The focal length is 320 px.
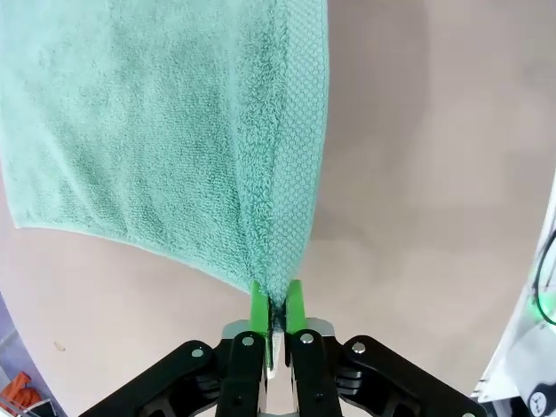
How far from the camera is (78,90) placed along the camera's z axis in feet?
0.679

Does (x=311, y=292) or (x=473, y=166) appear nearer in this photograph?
(x=473, y=166)

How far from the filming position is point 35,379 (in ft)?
6.614

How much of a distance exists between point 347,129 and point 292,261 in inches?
3.80

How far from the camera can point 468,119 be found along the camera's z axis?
17.8cm

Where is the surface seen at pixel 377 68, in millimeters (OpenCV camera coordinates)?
(61, -86, 178)

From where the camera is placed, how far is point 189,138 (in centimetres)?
20.9

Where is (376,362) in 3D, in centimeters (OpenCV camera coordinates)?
(3.1, 4.8, 9.0)

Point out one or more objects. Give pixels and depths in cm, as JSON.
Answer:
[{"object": "towel", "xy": [173, 129], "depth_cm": 20.8}]

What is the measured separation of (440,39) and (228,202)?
0.178 metres

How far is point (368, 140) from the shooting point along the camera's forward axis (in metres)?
0.194

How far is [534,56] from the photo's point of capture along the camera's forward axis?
153 mm

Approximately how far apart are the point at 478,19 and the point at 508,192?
0.122 m

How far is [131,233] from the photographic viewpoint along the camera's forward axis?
24.0 centimetres

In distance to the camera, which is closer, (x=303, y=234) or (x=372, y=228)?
(x=303, y=234)

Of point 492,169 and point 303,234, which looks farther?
point 492,169

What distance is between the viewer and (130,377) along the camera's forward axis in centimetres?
31.3

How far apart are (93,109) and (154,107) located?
0.056 meters
